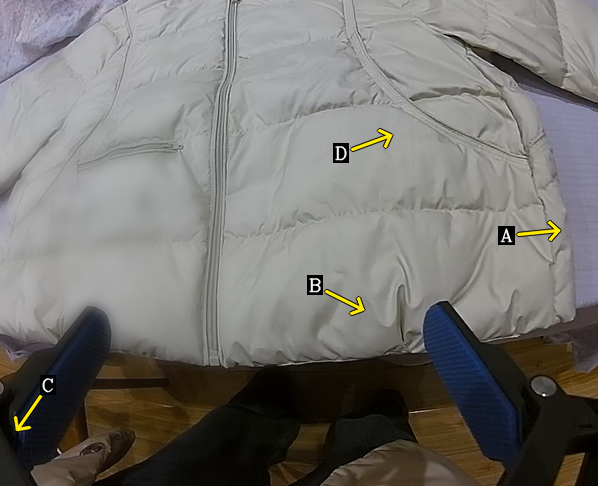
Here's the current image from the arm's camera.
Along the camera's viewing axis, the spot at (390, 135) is 0.29 m out.
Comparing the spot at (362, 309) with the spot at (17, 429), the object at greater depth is the spot at (362, 309).
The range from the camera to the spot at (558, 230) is 0.24 m.
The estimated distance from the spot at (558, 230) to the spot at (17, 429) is 0.31 m.
